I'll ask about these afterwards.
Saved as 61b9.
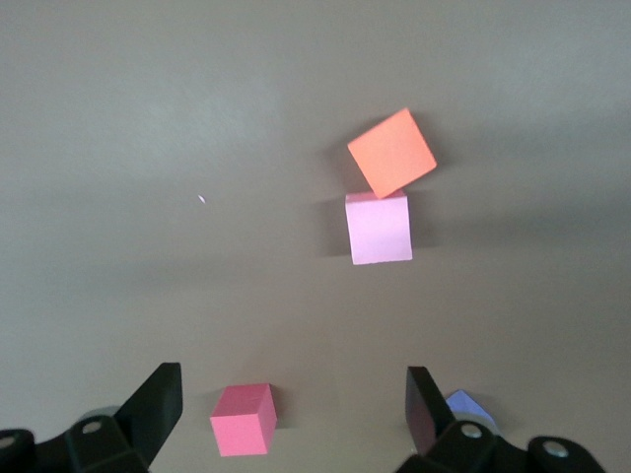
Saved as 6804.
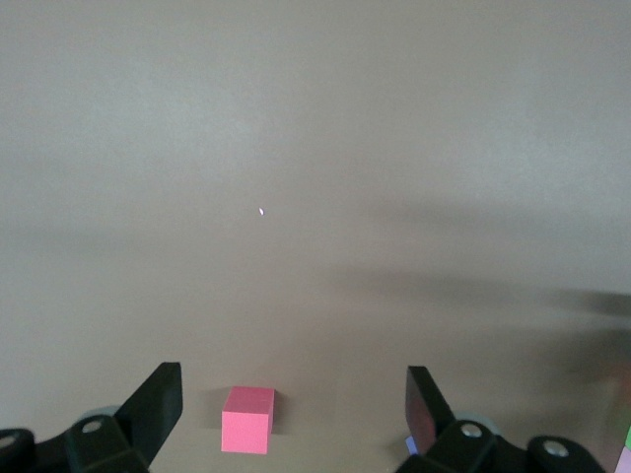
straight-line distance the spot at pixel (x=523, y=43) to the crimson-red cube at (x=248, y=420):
0.578 metres.
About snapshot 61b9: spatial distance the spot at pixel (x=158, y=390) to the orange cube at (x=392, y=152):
0.288 metres.
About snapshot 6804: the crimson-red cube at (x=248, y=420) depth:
0.490 metres.
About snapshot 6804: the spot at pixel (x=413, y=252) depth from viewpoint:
0.505 metres.
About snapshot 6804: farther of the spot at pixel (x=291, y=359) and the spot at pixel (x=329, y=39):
The spot at pixel (x=291, y=359).
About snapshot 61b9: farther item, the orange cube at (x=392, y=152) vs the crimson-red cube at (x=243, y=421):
The crimson-red cube.
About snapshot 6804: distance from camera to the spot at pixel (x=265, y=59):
0.457 metres.
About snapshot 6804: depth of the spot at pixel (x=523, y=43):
0.454 metres.
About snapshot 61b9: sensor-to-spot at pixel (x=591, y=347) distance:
0.451 metres.
